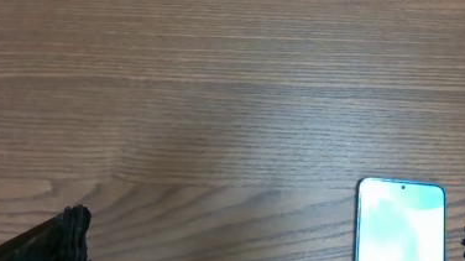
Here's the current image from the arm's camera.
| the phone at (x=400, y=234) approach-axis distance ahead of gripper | 7.0 in |
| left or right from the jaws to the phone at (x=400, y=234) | right |
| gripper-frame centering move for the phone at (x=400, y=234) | 3.9 in right; 7.0 in down |
